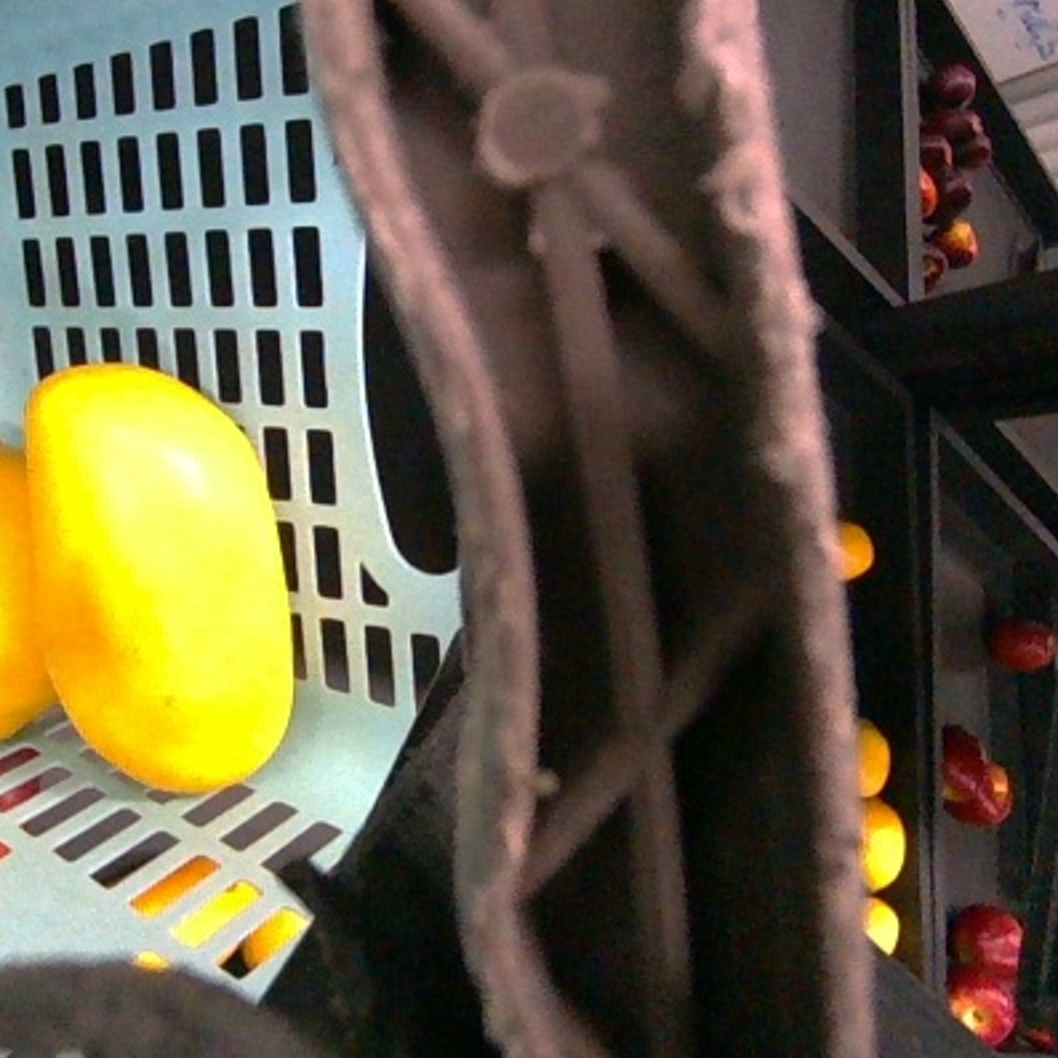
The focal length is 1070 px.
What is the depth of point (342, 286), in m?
0.254
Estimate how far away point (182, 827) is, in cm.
26.0
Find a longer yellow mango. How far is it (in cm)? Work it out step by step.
Location: (161, 590)
Endpoints: (34, 584), (284, 570)
Apparent size = √((284 − 34)² + (584 − 570)²) = 250 px
Actual size ≈ 6.3 cm
Depth = focal length × actual size / apparent size = 1070 × 6.3 / 250 = 27.0 cm
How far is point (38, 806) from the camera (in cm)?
26.9
